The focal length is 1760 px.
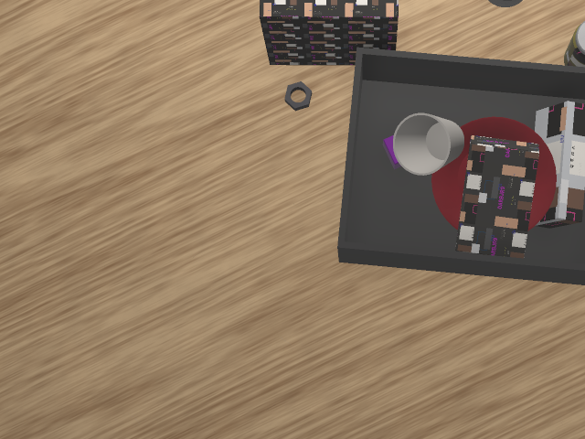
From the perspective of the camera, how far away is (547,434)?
2.670m

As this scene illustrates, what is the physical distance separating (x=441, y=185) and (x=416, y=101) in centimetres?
17.8

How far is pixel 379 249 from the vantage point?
2552 millimetres

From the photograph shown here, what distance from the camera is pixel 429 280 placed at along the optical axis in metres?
2.713

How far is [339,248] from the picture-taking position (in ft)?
8.406

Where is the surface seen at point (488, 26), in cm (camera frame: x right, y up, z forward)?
(30.9, 30.5, 277.0)

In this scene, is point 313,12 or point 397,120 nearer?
point 313,12

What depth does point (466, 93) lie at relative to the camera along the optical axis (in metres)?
2.752

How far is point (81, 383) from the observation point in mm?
2710

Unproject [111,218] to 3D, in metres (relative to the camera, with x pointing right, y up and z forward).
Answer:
(-0.282, 0.002, 2.747)

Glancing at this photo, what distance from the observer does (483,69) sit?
2.620 m

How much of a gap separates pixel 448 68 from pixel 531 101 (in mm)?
187

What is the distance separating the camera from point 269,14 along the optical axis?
249.1cm

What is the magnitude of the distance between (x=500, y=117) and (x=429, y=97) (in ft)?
0.546

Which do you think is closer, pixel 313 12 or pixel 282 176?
pixel 313 12

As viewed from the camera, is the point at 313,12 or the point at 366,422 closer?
the point at 313,12

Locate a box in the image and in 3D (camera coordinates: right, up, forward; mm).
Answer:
[568, 160], at (412, 88, 2628)

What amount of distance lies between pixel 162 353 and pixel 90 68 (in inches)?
18.43
